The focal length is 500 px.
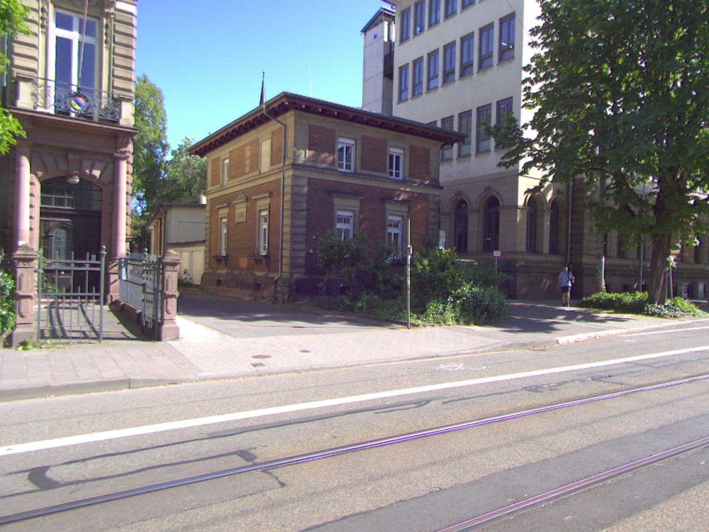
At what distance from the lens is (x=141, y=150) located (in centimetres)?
3329

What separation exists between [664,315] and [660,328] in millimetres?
5585

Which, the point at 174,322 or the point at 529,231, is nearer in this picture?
the point at 174,322

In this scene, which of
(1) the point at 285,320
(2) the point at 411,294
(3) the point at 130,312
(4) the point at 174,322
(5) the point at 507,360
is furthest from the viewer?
(2) the point at 411,294

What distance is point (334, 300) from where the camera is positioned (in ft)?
57.5

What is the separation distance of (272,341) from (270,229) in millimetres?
10447

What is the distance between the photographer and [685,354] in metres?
9.97

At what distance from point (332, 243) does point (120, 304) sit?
6.83 meters

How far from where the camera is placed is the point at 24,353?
7.59 metres

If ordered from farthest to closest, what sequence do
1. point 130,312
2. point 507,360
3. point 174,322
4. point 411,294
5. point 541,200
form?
point 541,200, point 411,294, point 130,312, point 174,322, point 507,360

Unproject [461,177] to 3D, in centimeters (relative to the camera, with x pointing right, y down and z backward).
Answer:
(611, -490, -2944)

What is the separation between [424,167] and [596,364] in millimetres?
15186

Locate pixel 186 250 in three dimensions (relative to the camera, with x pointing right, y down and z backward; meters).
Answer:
(-9.76, -0.83, -28.77)

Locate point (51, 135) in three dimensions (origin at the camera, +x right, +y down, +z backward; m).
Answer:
(-8.22, -3.40, -13.27)

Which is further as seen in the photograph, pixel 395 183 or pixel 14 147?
pixel 395 183

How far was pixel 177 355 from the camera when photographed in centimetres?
832

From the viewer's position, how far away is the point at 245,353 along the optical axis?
30.0 feet

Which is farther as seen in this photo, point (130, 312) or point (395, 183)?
point (395, 183)

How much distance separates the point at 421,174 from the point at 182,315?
13641 millimetres

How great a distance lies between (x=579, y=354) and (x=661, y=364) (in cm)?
140

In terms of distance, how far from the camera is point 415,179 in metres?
22.4

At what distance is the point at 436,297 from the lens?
14982mm

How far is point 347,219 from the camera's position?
20597mm
